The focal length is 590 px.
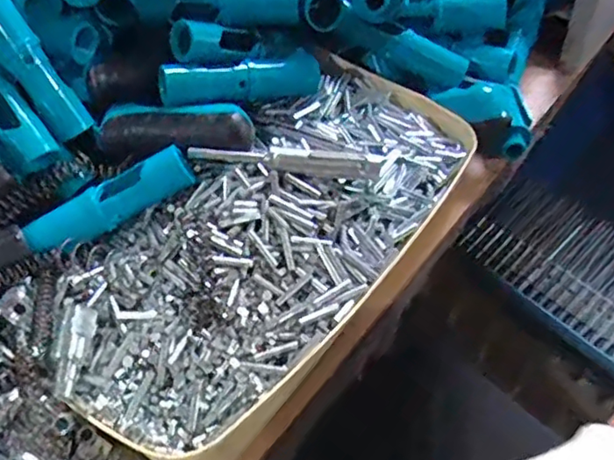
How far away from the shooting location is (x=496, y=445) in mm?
553

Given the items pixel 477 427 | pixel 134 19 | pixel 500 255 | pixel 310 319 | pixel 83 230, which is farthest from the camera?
pixel 500 255

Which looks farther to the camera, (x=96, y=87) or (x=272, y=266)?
(x=96, y=87)

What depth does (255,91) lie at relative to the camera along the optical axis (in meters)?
0.453

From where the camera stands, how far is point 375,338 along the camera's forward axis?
0.433 m

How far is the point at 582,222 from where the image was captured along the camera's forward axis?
704 mm

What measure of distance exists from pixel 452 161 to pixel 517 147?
0.264 feet

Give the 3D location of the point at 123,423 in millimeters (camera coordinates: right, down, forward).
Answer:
(-103, 108, 329)

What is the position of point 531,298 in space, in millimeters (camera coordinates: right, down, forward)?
(253, 76, 660)

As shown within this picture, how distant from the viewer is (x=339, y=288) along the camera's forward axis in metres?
0.368

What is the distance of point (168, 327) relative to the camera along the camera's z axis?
0.352 metres

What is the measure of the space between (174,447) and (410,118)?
305 mm

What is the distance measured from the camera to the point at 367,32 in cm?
49.1

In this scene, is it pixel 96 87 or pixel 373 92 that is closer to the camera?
pixel 96 87

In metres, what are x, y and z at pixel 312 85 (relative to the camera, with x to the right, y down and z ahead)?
(0.005, -0.115, 0.468)

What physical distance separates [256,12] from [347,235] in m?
0.198

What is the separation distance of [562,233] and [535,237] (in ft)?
0.110

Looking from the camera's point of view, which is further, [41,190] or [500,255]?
[500,255]

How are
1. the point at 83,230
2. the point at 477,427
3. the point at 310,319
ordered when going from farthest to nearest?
1. the point at 477,427
2. the point at 83,230
3. the point at 310,319

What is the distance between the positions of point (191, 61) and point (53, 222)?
0.154 metres

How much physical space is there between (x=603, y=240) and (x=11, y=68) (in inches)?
24.73

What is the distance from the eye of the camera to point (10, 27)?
15.65 inches

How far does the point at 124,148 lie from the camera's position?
43.0cm
